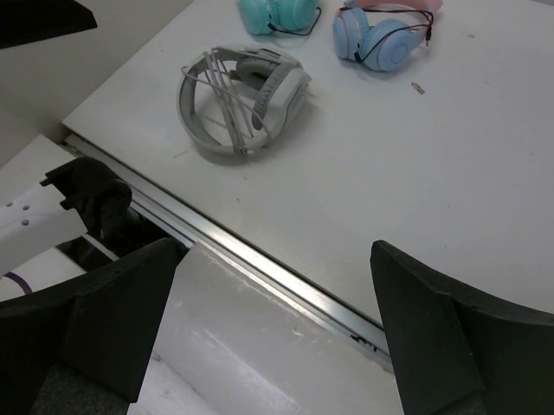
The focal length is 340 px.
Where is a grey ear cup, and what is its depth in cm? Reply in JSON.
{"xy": [254, 71], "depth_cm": 55.4}
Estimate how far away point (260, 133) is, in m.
0.518
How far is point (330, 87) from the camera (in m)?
0.609
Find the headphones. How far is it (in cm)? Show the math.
Position in the image: (382, 47)
Edge pixels: (334, 35), (430, 35)
Size in the image = 430 - 334 = 96 px
Actual size ≈ 16.7 cm
Depth = focal length · actual size / size in the image = 340 · 16.7 / 96 = 59.1 cm
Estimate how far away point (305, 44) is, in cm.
66.6
